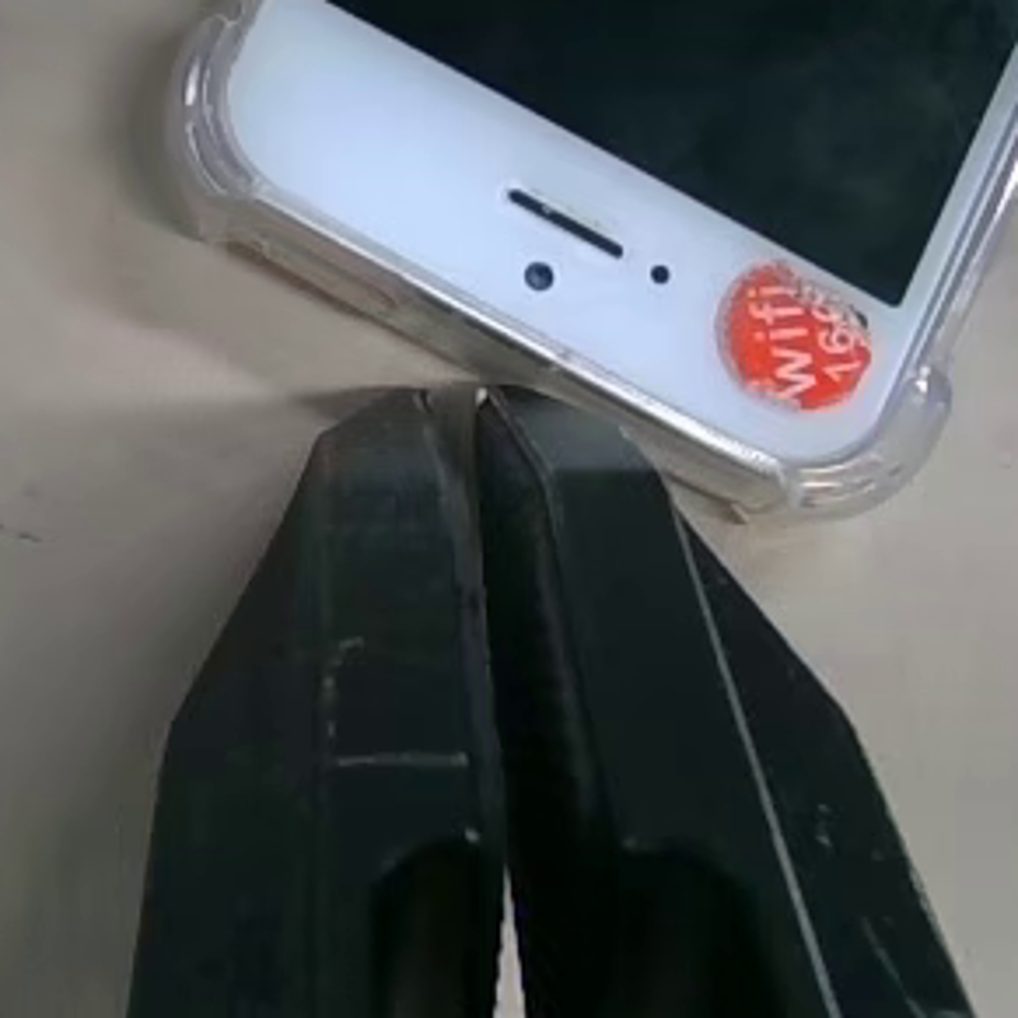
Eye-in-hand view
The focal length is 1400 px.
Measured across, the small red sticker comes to 1 centimeter.
